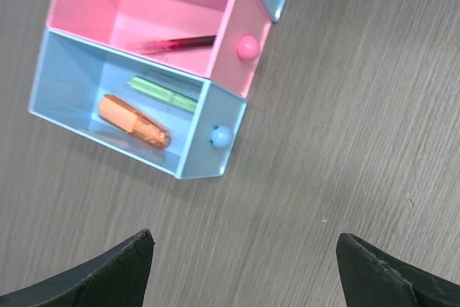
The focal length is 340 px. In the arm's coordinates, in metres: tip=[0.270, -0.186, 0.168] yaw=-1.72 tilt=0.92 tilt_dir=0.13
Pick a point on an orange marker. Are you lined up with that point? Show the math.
Orange marker: at (115, 111)
Spot straight below the gripper: (310, 217)
Error right in the picture ≈ -0.189 m
Error up in the picture ≈ 0.101 m
Picture right, in the arm's axes = (cos(yaw), sin(yaw)) = (cos(-1.72), sin(-1.72)) = (-0.149, -0.989)
Picture up, in the arm's axes = (-sin(yaw), cos(yaw)) = (0.989, -0.149)
Move = error right × picture right + error up × picture up = -0.189 × (-0.149, -0.989) + 0.101 × (0.989, -0.149) = (0.128, 0.172) m
New position = tip + move = (0.270, -0.186) + (0.128, 0.172) = (0.398, -0.014) m
Distance to move = √(0.128² + 0.172²) = 0.214 m
Lined up (within 0.02 m)? 0.214 ≥ 0.02, so no
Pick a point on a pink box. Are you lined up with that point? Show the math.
Pink box: at (117, 16)
Spot straight below the gripper: (310, 217)
Error right in the picture ≈ -0.195 m
Error up in the picture ≈ 0.201 m
Picture right, in the arm's axes = (cos(yaw), sin(yaw)) = (cos(-1.72), sin(-1.72)) = (-0.149, -0.989)
Picture up, in the arm's axes = (-sin(yaw), cos(yaw)) = (0.989, -0.149)
Move = error right × picture right + error up × picture up = -0.195 × (-0.149, -0.989) + 0.201 × (0.989, -0.149) = (0.228, 0.163) m
New position = tip + move = (0.270, -0.186) + (0.228, 0.163) = (0.498, -0.023) m
Distance to move = √(0.228² + 0.163²) = 0.280 m
Lined up (within 0.02 m)? 0.280 ≥ 0.02, so no
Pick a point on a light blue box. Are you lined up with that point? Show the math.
Light blue box: at (78, 70)
Spot straight below the gripper: (310, 217)
Error right in the picture ≈ -0.215 m
Error up in the picture ≈ 0.139 m
Picture right, in the arm's axes = (cos(yaw), sin(yaw)) = (cos(-1.72), sin(-1.72)) = (-0.149, -0.989)
Picture up, in the arm's axes = (-sin(yaw), cos(yaw)) = (0.989, -0.149)
Move = error right × picture right + error up × picture up = -0.215 × (-0.149, -0.989) + 0.139 × (0.989, -0.149) = (0.170, 0.192) m
New position = tip + move = (0.270, -0.186) + (0.170, 0.192) = (0.440, 0.006) m
Distance to move = √(0.170² + 0.192²) = 0.256 m
Lined up (within 0.02 m)? 0.256 ≥ 0.02, so no
